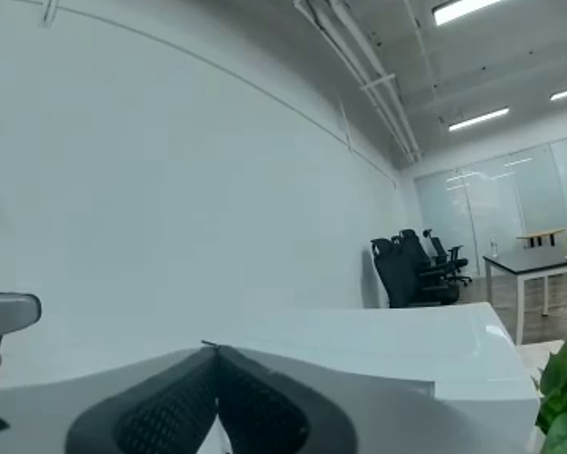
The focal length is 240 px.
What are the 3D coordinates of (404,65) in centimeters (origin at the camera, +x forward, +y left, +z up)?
(336.9, -202.3, 248.0)

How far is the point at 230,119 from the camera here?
1058mm

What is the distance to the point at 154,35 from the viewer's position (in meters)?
0.770

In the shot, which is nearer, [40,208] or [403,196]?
[40,208]

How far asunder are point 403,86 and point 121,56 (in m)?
4.631

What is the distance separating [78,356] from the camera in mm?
412

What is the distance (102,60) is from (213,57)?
0.616 metres

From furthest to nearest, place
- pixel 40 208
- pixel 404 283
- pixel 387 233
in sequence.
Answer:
pixel 387 233
pixel 404 283
pixel 40 208

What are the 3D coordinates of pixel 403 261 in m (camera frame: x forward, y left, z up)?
(2.656, -1.340, -0.373)

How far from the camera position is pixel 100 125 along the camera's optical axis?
557 mm

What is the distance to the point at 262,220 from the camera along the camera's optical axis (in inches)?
43.63

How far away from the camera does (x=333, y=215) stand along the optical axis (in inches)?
70.25

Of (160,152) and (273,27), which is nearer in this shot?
(160,152)

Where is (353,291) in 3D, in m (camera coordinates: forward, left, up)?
(1.902, -0.569, -0.505)

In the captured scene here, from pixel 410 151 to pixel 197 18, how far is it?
14.966 ft

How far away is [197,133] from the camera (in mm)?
877

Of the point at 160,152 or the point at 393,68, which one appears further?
the point at 393,68

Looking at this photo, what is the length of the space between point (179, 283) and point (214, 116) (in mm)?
737

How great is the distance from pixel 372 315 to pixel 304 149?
4.486ft

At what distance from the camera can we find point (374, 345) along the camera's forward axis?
30.1 centimetres

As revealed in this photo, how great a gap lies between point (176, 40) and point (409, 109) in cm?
471.0

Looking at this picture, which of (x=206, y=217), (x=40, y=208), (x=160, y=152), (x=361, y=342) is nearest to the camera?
(x=361, y=342)

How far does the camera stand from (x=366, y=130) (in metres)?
3.425
